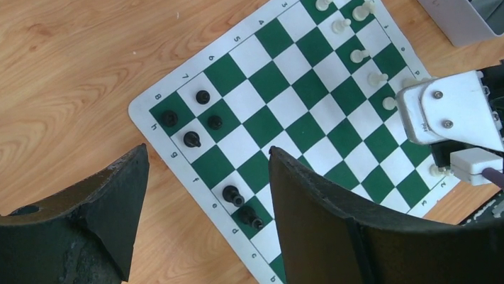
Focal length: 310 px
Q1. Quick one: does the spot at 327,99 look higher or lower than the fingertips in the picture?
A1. higher

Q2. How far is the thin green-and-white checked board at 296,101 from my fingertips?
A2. ~24.0 cm

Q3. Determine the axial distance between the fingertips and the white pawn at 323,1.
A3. ~26.0 cm

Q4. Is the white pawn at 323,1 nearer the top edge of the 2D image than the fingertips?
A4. yes

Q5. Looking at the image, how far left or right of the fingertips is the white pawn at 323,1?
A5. right by 13.6 cm

